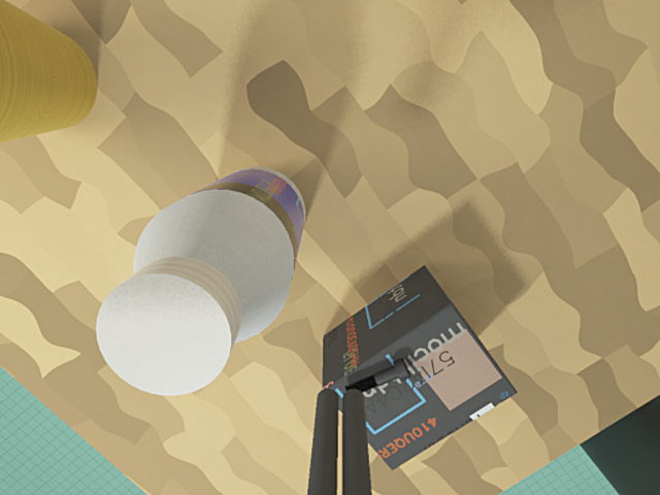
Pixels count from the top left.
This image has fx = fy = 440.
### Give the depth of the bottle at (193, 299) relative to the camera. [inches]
3.8 inches

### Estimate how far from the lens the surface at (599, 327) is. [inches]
10.1 inches

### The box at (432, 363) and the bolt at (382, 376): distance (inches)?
1.0 inches

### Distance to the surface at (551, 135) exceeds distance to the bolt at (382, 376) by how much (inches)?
1.4 inches

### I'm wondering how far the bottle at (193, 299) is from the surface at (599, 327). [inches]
9.8 inches

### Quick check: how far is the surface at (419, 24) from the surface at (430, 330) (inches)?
5.7 inches

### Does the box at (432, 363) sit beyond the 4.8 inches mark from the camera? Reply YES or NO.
YES

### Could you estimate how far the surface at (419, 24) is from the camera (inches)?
8.4 inches

